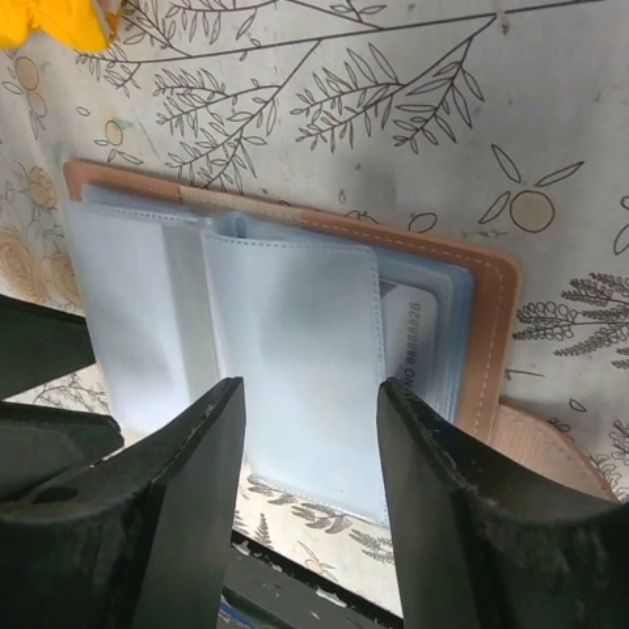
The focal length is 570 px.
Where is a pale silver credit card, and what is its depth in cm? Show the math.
Position in the image: (410, 307)
Endpoints: (383, 338), (434, 338)
Size in pixels = 434 - 383 = 51 px
Physical size ≈ 1.3 cm
Depth = focal length · physical size / size in pixels = 570 · 1.3 / 51 = 14.5 cm
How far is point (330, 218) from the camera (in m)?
0.148
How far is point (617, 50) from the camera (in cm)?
9.8
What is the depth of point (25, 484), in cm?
17.4
